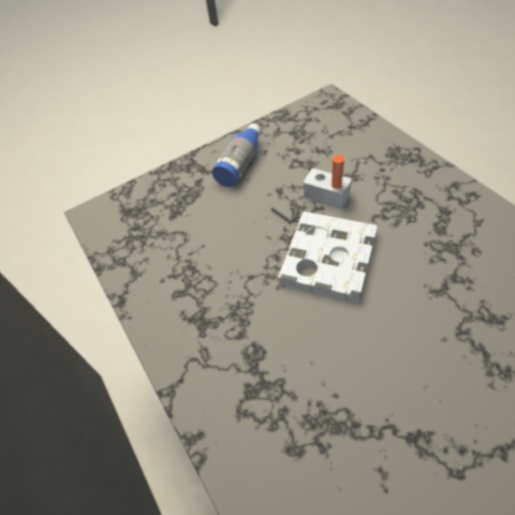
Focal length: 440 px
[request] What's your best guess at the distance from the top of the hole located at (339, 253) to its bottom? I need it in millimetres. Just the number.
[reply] 12
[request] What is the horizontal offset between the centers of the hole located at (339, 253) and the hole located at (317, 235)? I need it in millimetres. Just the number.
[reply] 52
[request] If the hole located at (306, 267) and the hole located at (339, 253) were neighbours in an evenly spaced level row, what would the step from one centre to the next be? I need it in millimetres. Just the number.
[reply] 60
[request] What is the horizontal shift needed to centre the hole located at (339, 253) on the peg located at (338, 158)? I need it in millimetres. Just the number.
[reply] 139
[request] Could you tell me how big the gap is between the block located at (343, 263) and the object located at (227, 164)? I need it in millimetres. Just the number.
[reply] 149
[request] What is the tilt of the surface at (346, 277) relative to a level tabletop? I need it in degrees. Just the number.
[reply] 0
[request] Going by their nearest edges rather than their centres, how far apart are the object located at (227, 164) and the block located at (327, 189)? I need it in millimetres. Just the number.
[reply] 127
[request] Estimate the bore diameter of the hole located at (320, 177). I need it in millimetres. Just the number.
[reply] 20
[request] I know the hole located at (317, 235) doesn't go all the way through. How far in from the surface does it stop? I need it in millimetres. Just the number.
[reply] 5
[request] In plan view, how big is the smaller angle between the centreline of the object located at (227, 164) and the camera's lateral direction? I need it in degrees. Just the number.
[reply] 66
